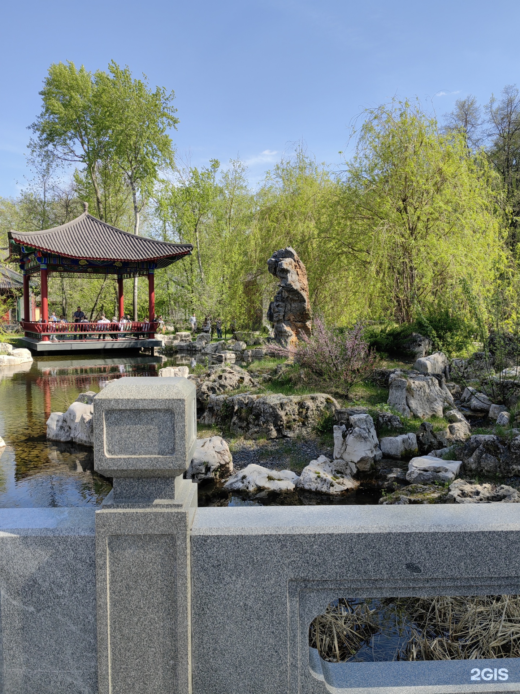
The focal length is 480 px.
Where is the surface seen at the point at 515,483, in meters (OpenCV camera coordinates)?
(2.25, 1.20, 4.19)

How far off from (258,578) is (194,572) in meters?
0.18

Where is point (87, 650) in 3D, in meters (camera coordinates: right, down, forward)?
(-0.50, 0.88, 1.38)

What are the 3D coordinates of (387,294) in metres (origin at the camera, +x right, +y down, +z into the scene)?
(2.85, -1.19, 10.67)

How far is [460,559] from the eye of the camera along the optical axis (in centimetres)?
138

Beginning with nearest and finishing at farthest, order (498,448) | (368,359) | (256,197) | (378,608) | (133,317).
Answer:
(378,608) < (498,448) < (368,359) < (256,197) < (133,317)

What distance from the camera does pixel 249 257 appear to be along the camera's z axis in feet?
61.4

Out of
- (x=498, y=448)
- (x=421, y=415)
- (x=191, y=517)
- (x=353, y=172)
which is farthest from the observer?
(x=353, y=172)

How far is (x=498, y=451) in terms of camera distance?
4.45m

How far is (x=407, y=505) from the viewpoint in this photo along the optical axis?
1518 mm

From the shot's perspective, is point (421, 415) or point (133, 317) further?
point (133, 317)

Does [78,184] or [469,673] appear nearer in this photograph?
[469,673]

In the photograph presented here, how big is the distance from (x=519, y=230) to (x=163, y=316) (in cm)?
2020

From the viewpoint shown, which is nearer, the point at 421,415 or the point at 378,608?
the point at 378,608

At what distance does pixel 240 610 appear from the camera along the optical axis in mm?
1378

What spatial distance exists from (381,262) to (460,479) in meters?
6.91

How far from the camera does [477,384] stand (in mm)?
7090

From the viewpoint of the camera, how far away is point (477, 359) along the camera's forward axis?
25.0 ft

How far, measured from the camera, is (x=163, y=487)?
1.37 meters

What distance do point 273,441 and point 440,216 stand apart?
21.6 feet

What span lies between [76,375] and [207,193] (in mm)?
14099

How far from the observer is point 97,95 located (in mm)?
22344

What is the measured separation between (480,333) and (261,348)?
7.28 m
